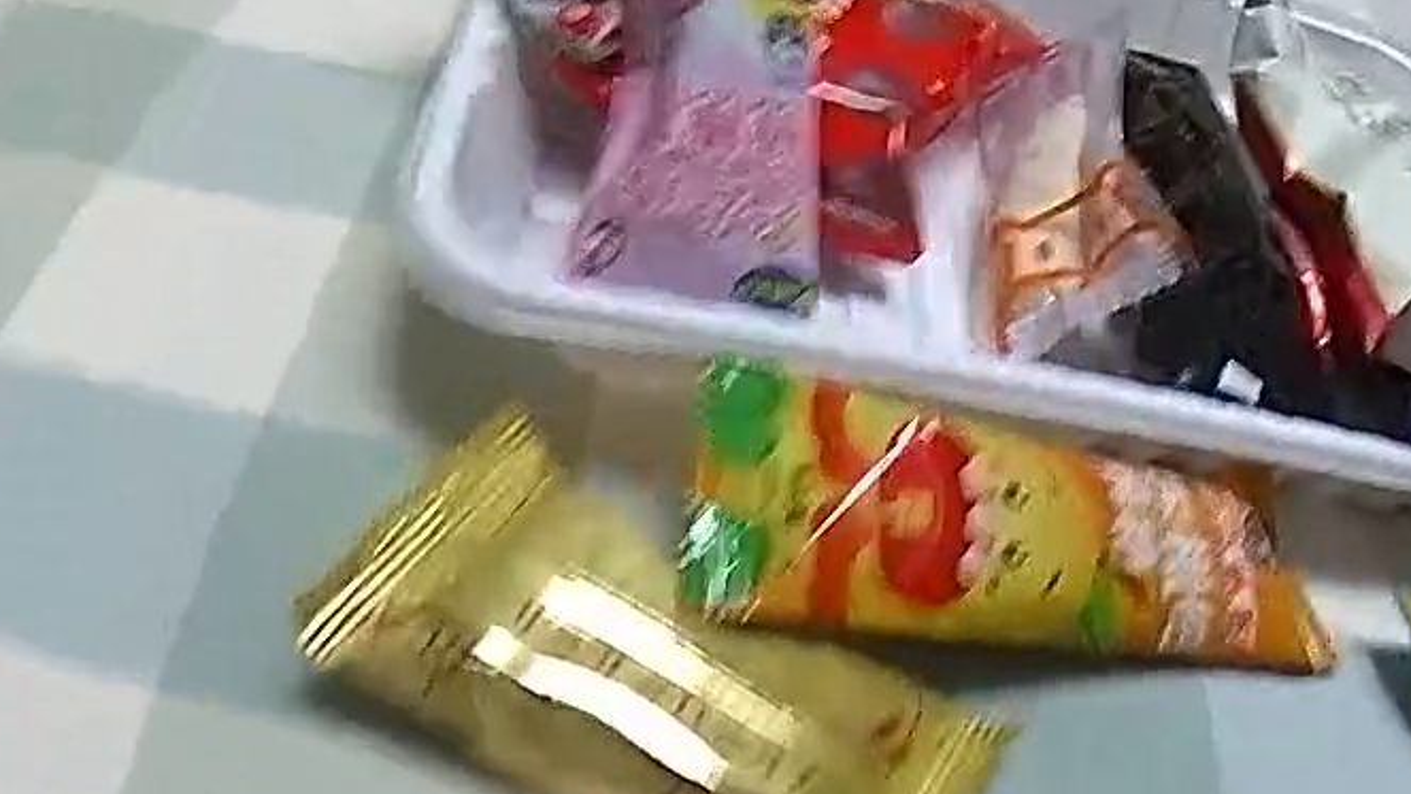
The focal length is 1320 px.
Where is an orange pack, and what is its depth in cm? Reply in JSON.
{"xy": [841, 509], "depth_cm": 20.6}
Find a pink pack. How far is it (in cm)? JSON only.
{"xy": [701, 192], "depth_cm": 24.6}
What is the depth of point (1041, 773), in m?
0.22
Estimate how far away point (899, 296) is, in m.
0.28
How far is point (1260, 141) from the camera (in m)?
0.33
